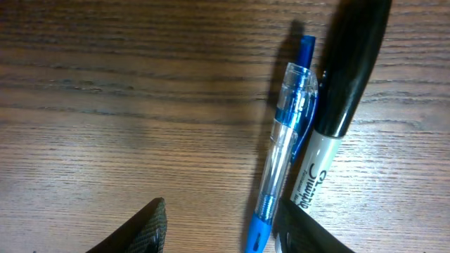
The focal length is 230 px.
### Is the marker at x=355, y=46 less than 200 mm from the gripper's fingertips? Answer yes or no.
Yes.

